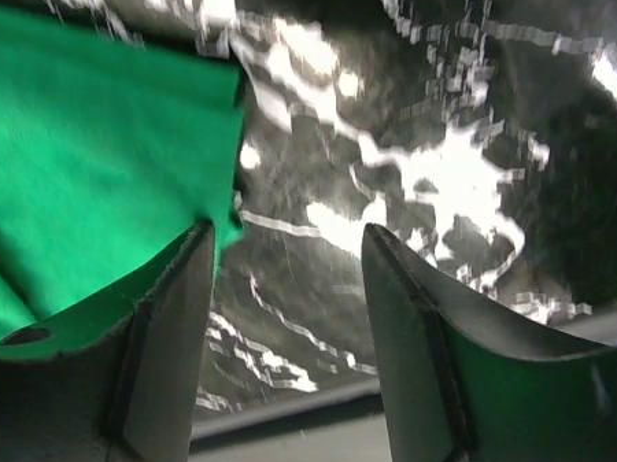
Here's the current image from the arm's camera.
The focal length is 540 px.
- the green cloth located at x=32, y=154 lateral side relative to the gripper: Left
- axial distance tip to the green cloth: 2.2 centimeters
